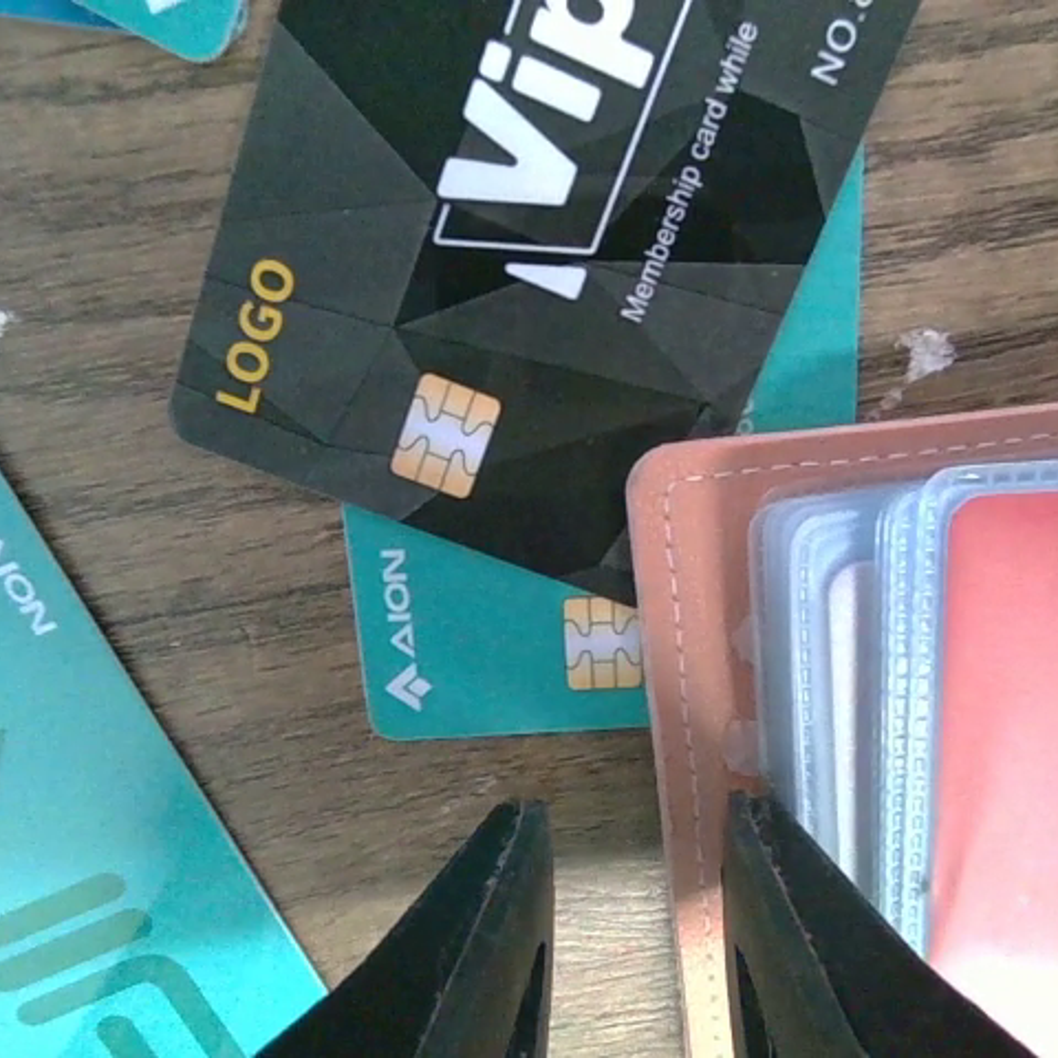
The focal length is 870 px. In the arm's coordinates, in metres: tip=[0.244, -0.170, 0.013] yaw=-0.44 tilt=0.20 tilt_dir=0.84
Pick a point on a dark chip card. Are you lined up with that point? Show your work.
Dark chip card: pixel (521, 230)
Where the gripper would land: (636, 816)
Error right in the image ≈ -0.011 m
Error up in the image ≈ 0.066 m
Image right, in the arm's axes = (cos(yaw), sin(yaw)) = (cos(-0.44), sin(-0.44)) = (0.905, -0.426)
Image up, in the arm's axes = (-sin(yaw), cos(yaw)) = (0.426, 0.905)
Move = error right × image right + error up × image up = -0.011 × (0.905, -0.426) + 0.066 × (0.426, 0.905) = (0.018, 0.064) m
Target = tip + move = (0.244, -0.170) + (0.018, 0.064) = (0.262, -0.106) m
Distance to move = √(0.018² + 0.064²) = 0.066 m
Lined up (within 0.02 m)? 0.066 ≥ 0.02, so no
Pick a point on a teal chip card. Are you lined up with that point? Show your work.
Teal chip card: pixel (100, 924)
Where the gripper would land: (636, 816)
Error right in the image ≈ -0.063 m
Error up in the image ≈ -0.011 m
Image right, in the arm's axes = (cos(yaw), sin(yaw)) = (cos(-0.44), sin(-0.44)) = (0.905, -0.426)
Image up, in the arm's axes = (-sin(yaw), cos(yaw)) = (0.426, 0.905)
Move = error right × image right + error up × image up = -0.063 × (0.905, -0.426) + (-0.011) × (0.426, 0.905) = (-0.062, 0.017) m
Target = tip + move = (0.244, -0.170) + (-0.062, 0.017) = (0.182, -0.153) m
Distance to move = √((-0.062)² + 0.017²) = 0.064 m
Lined up (within 0.02 m)? 0.064 ≥ 0.02, so no
